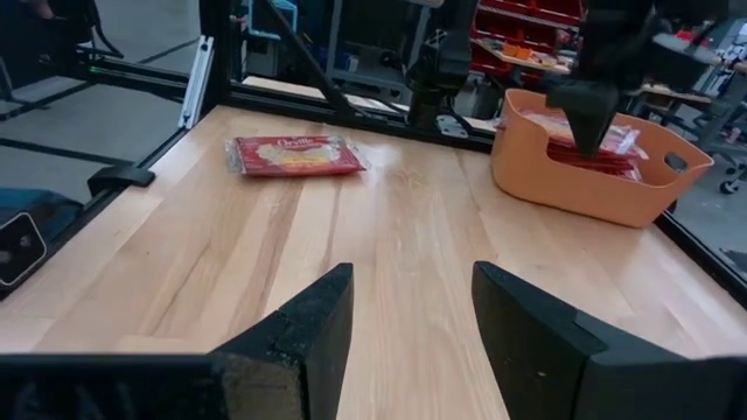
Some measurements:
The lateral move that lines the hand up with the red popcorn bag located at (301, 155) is 10.9 cm to the left.
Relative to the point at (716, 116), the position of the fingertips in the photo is lower.
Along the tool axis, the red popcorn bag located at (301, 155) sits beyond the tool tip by 39.9 cm.
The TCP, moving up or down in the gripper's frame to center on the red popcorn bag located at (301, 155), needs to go 5.1 cm down.
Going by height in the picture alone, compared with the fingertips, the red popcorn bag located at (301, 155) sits higher.
